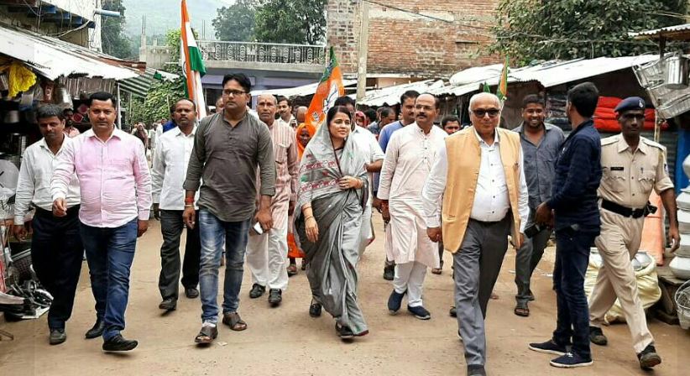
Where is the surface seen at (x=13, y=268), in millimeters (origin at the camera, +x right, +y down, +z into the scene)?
(-2979, 729, 6336)

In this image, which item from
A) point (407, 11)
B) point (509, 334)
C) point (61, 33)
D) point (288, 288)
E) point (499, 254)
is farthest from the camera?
point (407, 11)

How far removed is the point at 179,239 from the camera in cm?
641

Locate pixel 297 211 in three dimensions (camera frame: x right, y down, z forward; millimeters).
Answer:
(-377, 183, 5594)

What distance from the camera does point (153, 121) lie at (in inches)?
1259

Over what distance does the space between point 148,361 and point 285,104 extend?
4.49 metres

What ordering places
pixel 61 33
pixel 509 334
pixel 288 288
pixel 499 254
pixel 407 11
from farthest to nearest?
1. pixel 407 11
2. pixel 61 33
3. pixel 288 288
4. pixel 509 334
5. pixel 499 254

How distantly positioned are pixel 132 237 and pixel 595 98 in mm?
3401

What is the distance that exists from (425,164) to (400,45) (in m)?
20.0

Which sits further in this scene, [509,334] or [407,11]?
[407,11]

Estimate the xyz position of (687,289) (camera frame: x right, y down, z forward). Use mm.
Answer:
(2760, 821, 5668)

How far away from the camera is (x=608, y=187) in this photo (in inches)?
204

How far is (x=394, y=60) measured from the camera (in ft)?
84.2

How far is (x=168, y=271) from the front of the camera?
245 inches

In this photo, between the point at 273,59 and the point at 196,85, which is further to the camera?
the point at 273,59

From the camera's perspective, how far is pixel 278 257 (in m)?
6.55

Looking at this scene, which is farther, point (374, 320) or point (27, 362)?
point (374, 320)

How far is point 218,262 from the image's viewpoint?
5340 mm

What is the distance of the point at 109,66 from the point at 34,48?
208 cm

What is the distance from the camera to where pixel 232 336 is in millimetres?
5391

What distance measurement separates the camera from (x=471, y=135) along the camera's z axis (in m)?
4.80

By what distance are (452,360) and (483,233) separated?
3.10 ft

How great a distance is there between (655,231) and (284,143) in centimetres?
448
